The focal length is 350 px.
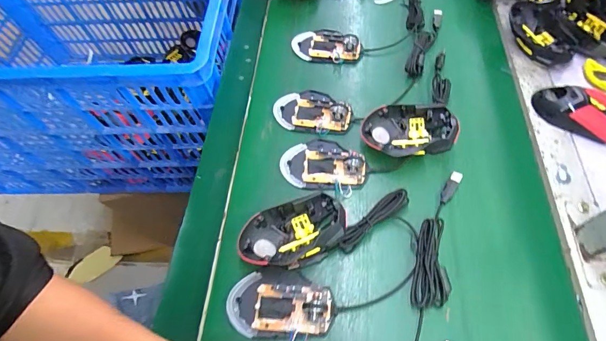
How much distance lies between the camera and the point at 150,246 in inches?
48.75

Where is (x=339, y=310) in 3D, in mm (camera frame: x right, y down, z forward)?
(41, 150, 383)

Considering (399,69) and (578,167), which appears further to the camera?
(399,69)

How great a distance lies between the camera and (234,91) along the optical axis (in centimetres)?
55.5

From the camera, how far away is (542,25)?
51.2 centimetres

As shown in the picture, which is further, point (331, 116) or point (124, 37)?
point (124, 37)

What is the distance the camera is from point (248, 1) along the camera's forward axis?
65.9 centimetres

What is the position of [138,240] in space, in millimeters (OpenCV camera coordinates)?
(-534, 229, 1240)

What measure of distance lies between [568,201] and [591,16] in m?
0.32

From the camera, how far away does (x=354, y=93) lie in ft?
1.73

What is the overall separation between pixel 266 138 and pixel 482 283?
0.41 m

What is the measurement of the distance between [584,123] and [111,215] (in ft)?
4.26

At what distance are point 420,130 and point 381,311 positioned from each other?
230 millimetres

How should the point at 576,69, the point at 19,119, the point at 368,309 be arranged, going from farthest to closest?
the point at 19,119 → the point at 576,69 → the point at 368,309

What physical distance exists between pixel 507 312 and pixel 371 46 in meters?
0.46

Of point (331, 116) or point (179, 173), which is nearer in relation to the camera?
point (331, 116)

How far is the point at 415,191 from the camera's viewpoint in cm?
43.5

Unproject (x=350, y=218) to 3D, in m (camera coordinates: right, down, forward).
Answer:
(0.061, 0.059, 0.433)

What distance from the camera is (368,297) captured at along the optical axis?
386mm

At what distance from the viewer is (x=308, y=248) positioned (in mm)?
385

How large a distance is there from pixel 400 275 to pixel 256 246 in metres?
0.17

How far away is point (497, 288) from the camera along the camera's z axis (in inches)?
20.85

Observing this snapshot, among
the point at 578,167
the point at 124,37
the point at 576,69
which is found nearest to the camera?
the point at 578,167
